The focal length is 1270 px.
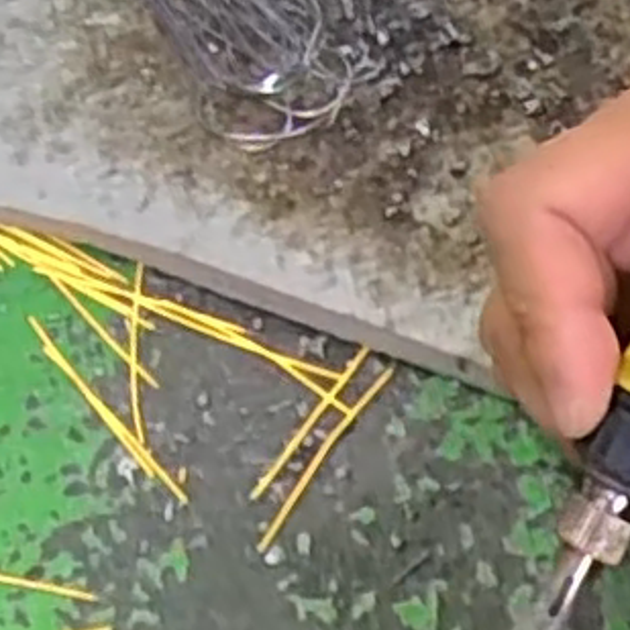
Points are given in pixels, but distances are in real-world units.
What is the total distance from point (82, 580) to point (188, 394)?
4.8 centimetres

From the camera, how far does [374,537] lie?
0.265m

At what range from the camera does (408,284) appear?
0.955 feet

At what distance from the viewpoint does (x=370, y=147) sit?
0.317m

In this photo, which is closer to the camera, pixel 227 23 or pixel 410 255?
pixel 410 255

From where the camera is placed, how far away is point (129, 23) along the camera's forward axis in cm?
34.7

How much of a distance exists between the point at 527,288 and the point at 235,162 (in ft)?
0.393

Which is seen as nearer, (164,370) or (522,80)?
(164,370)

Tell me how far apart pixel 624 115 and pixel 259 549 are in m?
0.114

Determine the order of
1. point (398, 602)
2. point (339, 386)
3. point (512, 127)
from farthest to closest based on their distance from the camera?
point (512, 127) > point (339, 386) > point (398, 602)

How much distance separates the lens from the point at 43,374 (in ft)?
0.954

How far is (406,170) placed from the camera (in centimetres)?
31.1

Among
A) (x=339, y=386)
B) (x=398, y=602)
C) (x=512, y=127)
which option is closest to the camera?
(x=398, y=602)

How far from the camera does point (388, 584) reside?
0.259 meters

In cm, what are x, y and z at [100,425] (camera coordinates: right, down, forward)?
(-4.7, 2.4, 28.2)

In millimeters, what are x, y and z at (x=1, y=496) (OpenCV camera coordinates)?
(-66, 38, 272)

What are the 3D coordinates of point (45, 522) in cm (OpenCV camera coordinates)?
(-5.6, 4.3, 26.8)

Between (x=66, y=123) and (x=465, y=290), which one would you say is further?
(x=66, y=123)

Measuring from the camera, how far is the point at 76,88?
0.334 meters

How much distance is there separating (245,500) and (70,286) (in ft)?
0.238

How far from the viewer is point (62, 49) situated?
0.342 metres

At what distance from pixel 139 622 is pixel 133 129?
0.128 m
